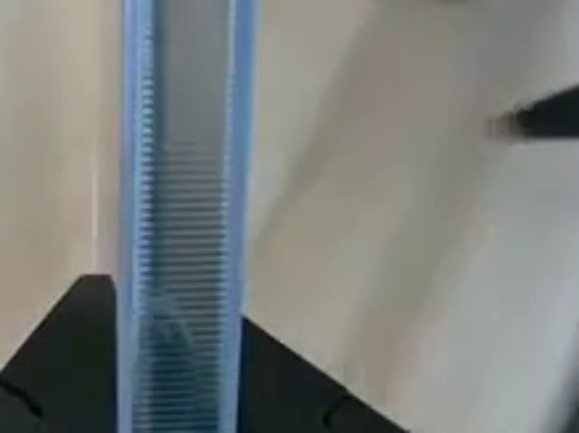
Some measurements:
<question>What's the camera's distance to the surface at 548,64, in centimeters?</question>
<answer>32.4 cm</answer>
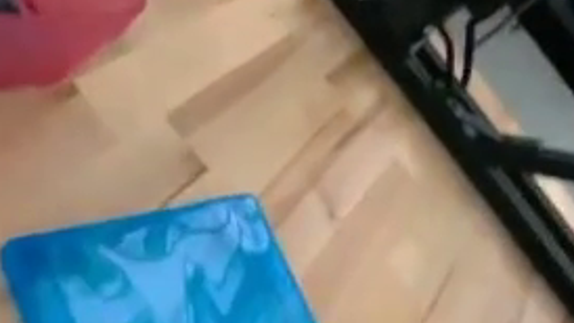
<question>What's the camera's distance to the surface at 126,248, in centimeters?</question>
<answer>36.4 cm</answer>
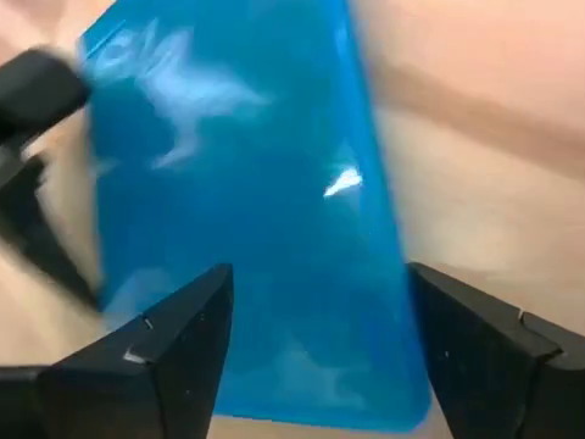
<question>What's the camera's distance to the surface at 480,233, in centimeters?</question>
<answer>10.4 cm</answer>
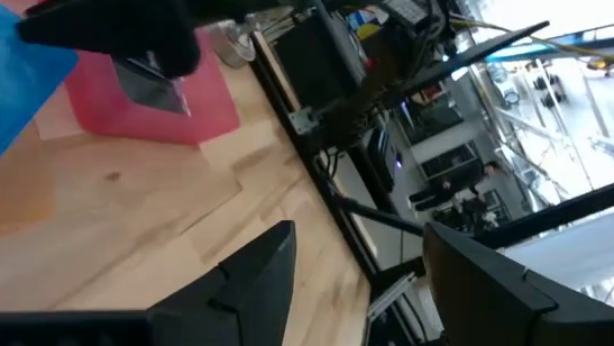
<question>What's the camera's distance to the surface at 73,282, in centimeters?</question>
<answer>28.7 cm</answer>
